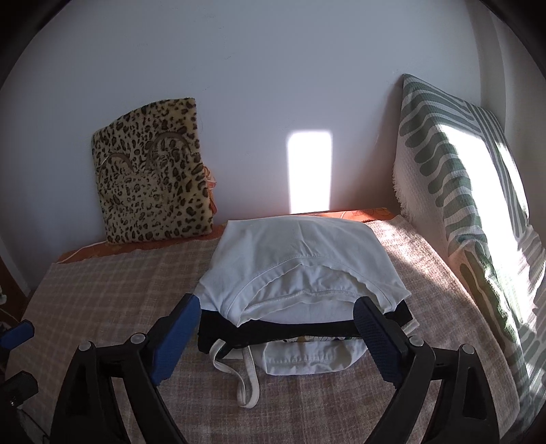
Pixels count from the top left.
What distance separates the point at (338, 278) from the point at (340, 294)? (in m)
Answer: 0.020 m
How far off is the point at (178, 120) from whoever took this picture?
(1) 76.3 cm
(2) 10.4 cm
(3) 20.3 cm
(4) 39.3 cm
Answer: 4
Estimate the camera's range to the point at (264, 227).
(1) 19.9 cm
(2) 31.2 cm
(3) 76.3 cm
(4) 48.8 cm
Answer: 2
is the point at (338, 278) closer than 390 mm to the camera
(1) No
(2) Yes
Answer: 2
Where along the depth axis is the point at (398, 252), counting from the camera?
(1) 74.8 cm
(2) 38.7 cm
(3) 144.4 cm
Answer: 2
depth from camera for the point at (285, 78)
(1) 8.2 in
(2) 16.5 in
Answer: 2
